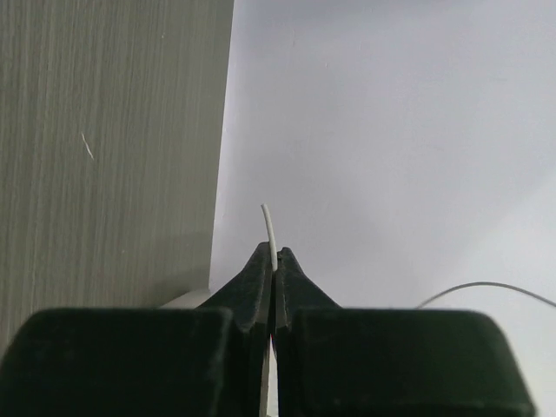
Prompt: Give me the depth of the spot at pixel (394, 248).
Response: 59.5 centimetres

Prompt: What's the 3D distance the spot at pixel (386, 57) to the spot at pixel (213, 105)?
Response: 31.8 centimetres

Prompt: Estimate depth: the spot at pixel (386, 57).
Response: 60.2 centimetres

Prompt: Tell me how far into the scene the spot at pixel (527, 290) sits, measured from the camera.
Response: 56.1 centimetres

Prompt: The spot at pixel (493, 26) — depth?
Response: 57.6 centimetres

Prompt: Please estimate how far the spot at pixel (394, 248) lies from the spot at pixel (273, 175).
Response: 25.4 centimetres

Prompt: Estimate depth: the spot at pixel (213, 105).
Response: 55.3 centimetres

